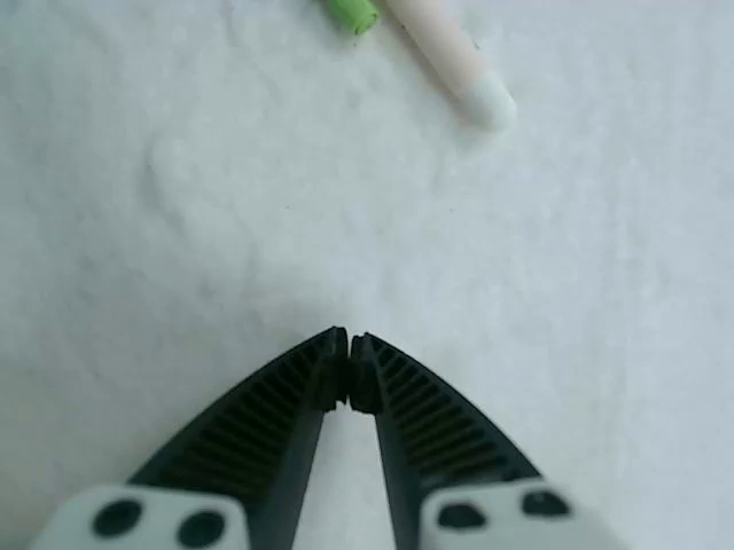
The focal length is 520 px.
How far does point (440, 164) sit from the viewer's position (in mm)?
162

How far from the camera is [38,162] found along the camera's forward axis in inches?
5.73

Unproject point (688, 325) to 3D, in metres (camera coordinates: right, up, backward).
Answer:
(0.100, -0.016, -0.167)

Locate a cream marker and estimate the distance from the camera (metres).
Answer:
[440,40], 0.156 metres

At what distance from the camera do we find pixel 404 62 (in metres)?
0.164

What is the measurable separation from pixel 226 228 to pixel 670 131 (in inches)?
5.81

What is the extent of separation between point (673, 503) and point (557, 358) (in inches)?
2.23

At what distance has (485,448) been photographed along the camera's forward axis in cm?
9.3

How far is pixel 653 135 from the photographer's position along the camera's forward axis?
0.171 metres

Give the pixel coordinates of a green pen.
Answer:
(349,15)

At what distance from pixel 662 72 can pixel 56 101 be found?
7.50 inches

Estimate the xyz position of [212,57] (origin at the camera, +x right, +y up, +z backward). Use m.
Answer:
(-0.050, 0.065, -0.156)

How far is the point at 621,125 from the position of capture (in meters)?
0.169

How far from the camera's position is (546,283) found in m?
0.163

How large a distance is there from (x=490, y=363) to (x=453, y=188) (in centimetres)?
5.5

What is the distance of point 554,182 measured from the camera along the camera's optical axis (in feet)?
0.547
